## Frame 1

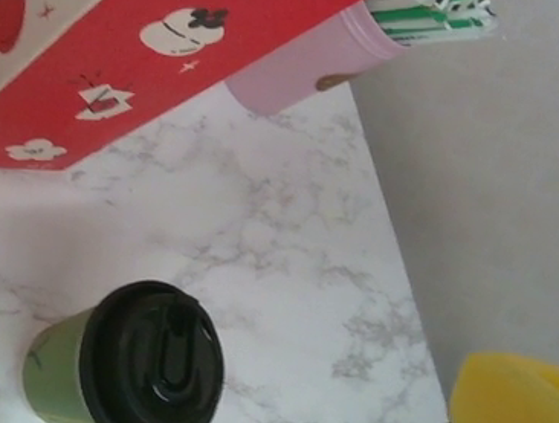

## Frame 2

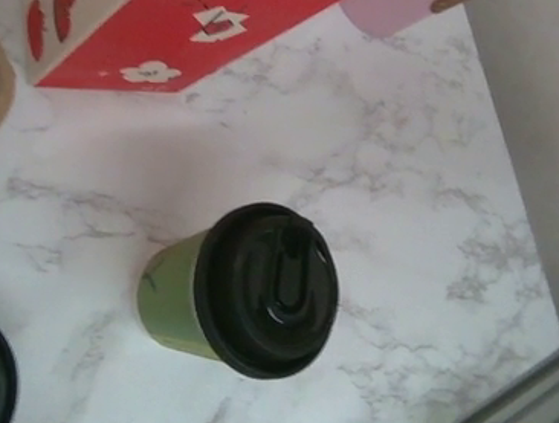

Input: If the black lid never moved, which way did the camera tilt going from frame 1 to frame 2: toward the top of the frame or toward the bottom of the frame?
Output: toward the bottom of the frame
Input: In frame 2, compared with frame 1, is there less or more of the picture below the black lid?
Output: more
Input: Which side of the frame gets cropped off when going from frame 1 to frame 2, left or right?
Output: right
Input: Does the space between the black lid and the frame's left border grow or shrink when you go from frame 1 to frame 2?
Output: grow
